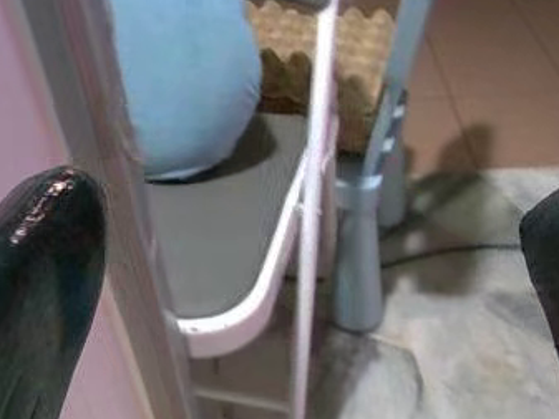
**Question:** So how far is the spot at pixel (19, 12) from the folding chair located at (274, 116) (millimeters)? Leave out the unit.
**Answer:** 528

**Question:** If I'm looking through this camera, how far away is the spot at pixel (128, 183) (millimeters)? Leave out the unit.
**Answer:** 428

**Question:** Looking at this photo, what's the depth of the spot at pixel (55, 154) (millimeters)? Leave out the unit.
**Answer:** 380

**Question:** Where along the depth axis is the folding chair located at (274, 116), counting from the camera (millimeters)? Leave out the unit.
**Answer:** 839

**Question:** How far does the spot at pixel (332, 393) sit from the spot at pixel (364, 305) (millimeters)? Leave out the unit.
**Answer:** 137

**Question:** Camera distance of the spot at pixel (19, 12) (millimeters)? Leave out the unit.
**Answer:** 326

